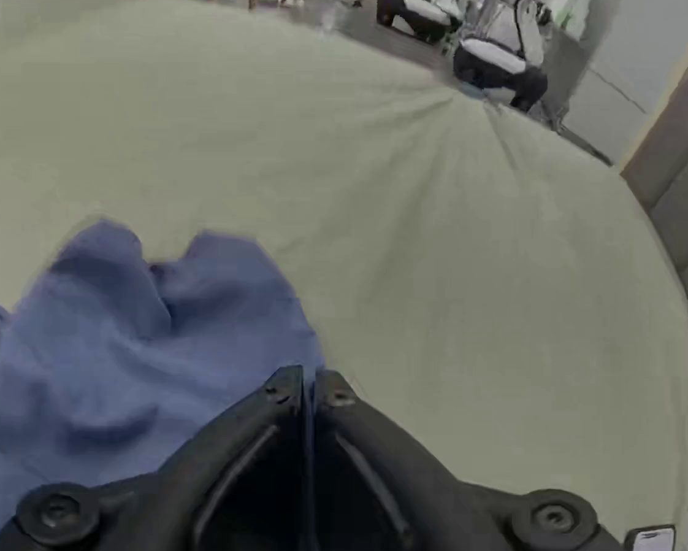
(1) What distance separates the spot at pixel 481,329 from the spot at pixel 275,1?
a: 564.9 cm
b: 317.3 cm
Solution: b
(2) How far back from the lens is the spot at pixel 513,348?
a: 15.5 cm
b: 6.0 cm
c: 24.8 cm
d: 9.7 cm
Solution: c
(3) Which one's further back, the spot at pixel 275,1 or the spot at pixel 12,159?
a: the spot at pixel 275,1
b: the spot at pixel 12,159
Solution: a
